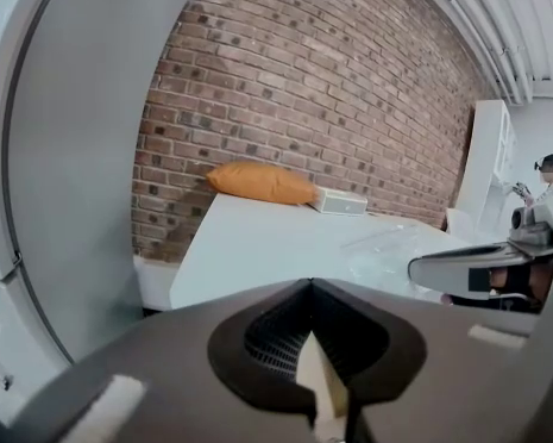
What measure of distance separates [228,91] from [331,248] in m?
0.666

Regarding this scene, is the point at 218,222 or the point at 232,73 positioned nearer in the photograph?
the point at 218,222

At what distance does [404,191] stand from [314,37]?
103.6 centimetres

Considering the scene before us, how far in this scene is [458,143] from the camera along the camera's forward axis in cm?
95.3

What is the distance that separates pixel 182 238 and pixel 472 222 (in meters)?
1.959

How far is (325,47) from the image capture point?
0.556 m

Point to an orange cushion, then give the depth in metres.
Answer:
[262,182], 0.586 metres

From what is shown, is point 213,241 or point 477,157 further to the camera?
point 477,157

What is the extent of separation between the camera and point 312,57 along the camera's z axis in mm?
573

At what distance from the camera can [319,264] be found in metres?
0.321

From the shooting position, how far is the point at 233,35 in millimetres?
487

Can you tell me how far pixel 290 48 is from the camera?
543 millimetres

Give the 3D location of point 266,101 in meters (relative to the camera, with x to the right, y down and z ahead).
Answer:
(-0.054, -0.472, 0.626)

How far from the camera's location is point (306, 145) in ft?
2.399

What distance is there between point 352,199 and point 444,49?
151.4 centimetres

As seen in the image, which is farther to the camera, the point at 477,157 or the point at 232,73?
the point at 477,157

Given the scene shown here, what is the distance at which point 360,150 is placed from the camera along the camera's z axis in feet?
2.601

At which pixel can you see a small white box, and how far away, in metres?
(341,204), 0.682 metres

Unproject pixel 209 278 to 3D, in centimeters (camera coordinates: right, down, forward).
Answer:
(-8.8, 7.5, 23.6)
